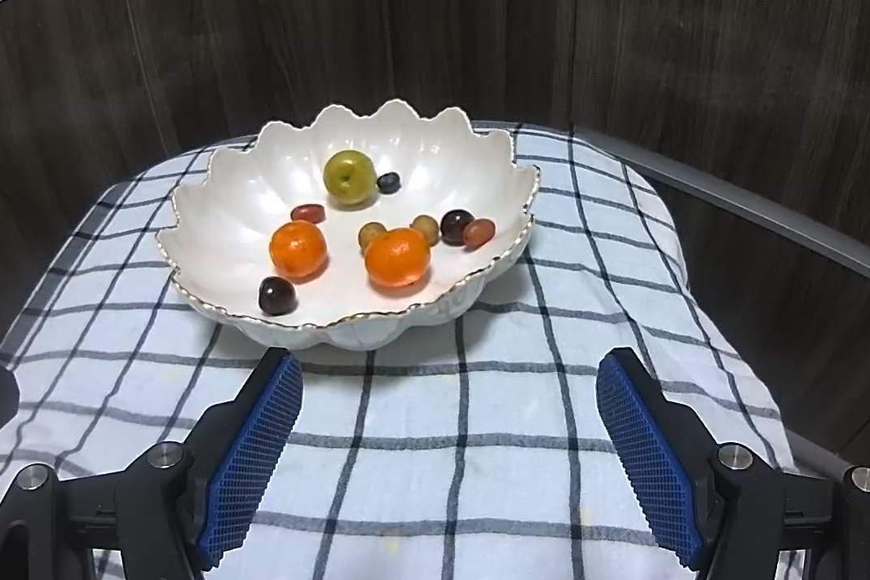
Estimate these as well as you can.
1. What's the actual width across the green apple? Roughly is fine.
5 centimetres
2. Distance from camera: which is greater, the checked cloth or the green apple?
the green apple
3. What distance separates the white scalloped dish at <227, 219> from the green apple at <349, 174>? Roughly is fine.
11 centimetres
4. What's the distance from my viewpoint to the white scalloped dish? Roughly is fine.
40 centimetres
